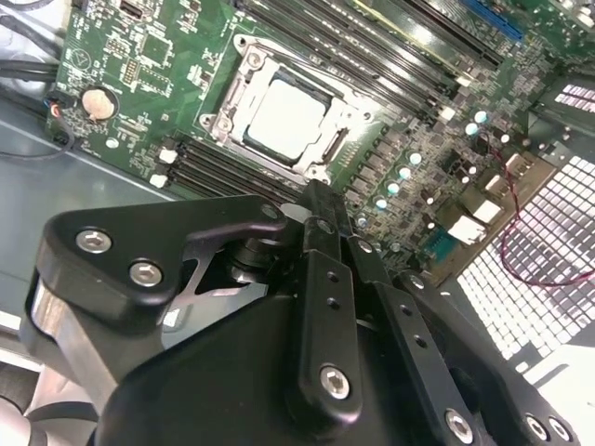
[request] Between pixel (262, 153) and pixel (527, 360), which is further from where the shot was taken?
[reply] pixel (262, 153)
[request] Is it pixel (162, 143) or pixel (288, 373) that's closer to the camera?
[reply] pixel (288, 373)
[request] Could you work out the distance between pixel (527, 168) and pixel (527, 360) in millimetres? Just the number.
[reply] 133
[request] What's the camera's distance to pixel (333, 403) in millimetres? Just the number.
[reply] 61
